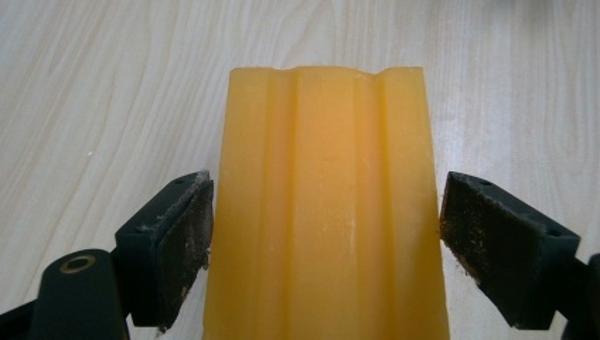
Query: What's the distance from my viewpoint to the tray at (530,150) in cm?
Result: Not in frame
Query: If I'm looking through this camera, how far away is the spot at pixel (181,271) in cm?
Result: 7.4 centimetres
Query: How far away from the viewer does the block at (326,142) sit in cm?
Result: 10.2 centimetres
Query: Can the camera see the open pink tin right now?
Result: No
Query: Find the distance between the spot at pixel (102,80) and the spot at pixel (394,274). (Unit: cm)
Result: 23.1 centimetres
